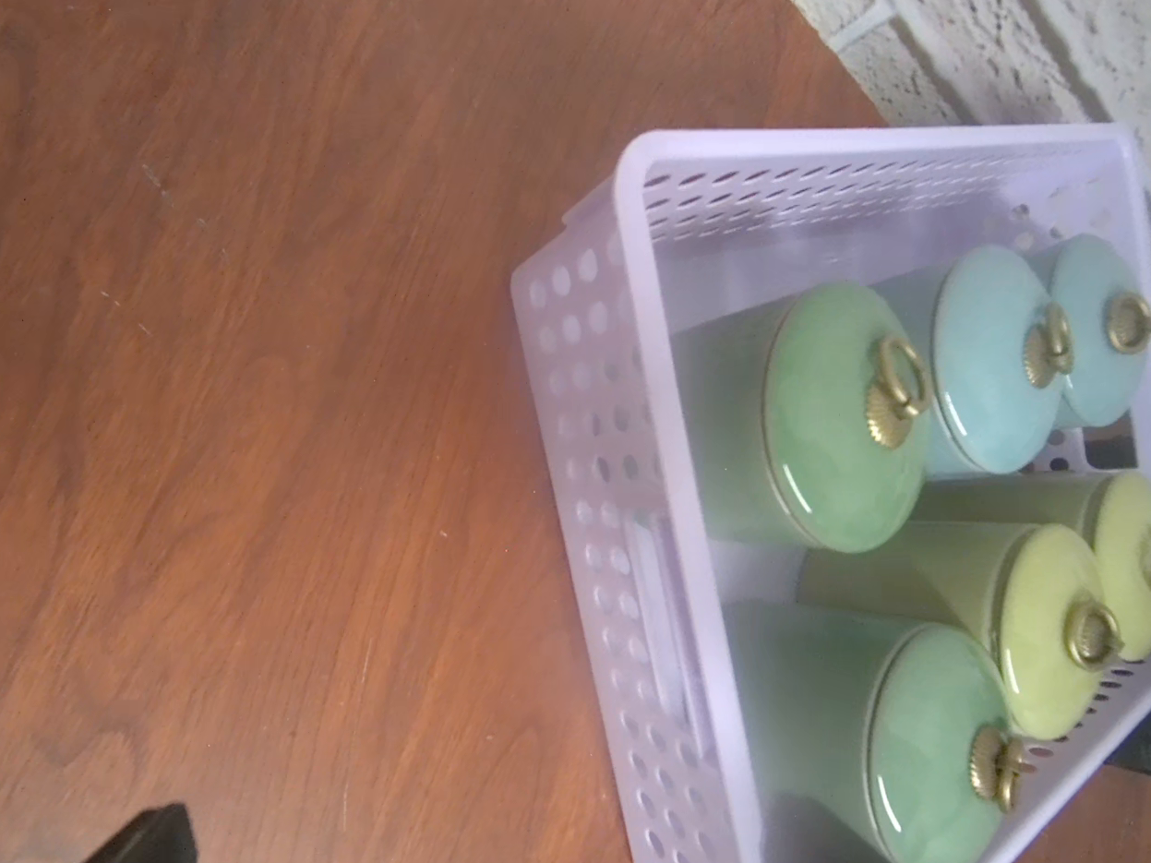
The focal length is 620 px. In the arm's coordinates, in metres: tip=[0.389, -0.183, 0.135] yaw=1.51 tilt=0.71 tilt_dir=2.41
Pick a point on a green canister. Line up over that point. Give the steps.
Green canister: pixel (802, 377)
Going straight down, the gripper lands at: (311, 660)
Error right in the picture ≈ 0.139 m
Error up in the picture ≈ 0.086 m
Picture right, in the arm's axes = (cos(yaw), sin(yaw)) = (cos(1.51), sin(1.51)) = (0.061, 0.998)
Picture up, in the arm's axes = (-sin(yaw), cos(yaw)) = (-0.998, 0.061)
Move = error right * picture right + error up * picture up = 0.139 * (0.061, 0.998) + 0.086 * (-0.998, 0.061) = (-0.077, 0.144) m
Goal = tip + move = (0.389, -0.183) + (-0.077, 0.144) = (0.312, -0.039) m
Length of the move = sqrt((-0.077)^2 + 0.144^2) = 0.163 m
Lined up already (within 0.02 m)? 0.163 >= 0.02, so no
